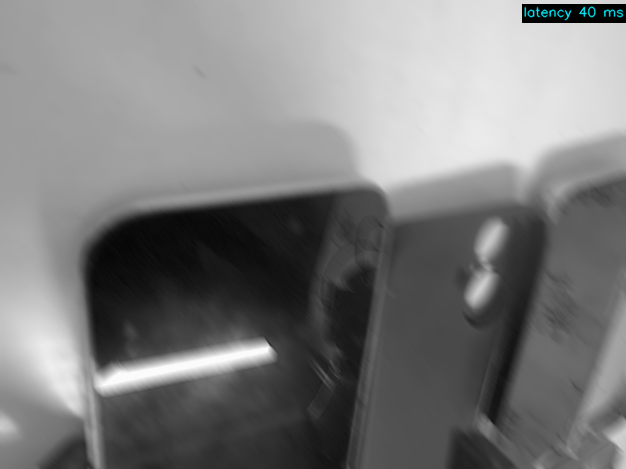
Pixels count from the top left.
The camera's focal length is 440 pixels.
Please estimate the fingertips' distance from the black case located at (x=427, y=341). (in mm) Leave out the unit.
69
